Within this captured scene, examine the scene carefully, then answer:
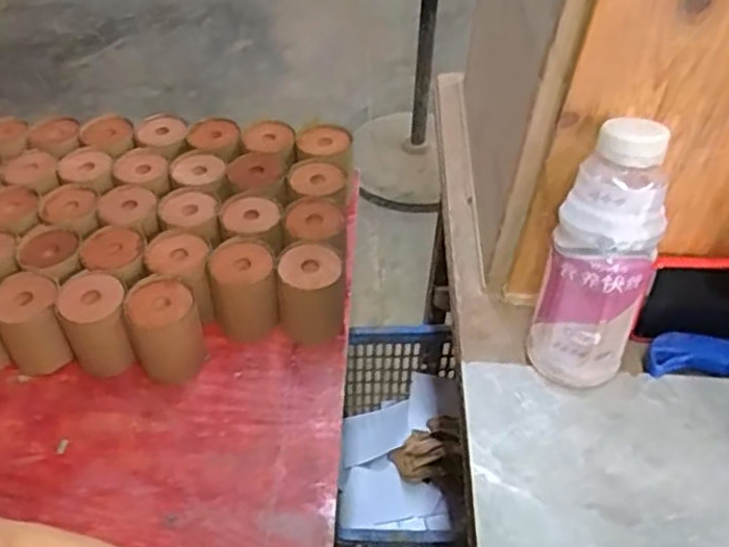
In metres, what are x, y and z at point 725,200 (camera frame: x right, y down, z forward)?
(0.254, -0.053, 0.514)

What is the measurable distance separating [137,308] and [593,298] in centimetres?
50.6

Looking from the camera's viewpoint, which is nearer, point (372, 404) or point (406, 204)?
point (372, 404)

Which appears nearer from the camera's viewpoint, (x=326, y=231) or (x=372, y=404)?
(x=326, y=231)

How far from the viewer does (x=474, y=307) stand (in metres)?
0.60

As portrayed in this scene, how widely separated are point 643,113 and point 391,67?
5.912ft

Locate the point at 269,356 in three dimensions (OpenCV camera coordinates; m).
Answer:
(-0.124, 0.107, 0.848)

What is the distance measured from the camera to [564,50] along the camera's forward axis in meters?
0.44

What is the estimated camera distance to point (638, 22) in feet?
1.37

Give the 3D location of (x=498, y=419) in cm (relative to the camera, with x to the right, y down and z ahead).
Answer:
(9.6, 10.7, 51.2)

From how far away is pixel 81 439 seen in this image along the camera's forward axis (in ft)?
2.48

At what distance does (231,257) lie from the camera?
82.1 centimetres

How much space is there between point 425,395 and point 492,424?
0.69 meters

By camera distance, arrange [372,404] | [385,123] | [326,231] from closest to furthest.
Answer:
[326,231]
[372,404]
[385,123]

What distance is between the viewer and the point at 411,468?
113.4 cm

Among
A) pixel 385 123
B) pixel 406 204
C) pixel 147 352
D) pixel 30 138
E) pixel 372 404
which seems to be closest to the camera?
pixel 147 352

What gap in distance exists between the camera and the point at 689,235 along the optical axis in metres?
0.54

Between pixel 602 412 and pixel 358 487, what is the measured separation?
0.71m

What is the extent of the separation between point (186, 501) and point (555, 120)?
53.9 cm

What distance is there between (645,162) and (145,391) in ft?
2.02

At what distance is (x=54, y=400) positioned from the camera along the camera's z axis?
0.79m

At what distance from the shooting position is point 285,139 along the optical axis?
39.30 inches

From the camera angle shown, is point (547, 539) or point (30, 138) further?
point (30, 138)
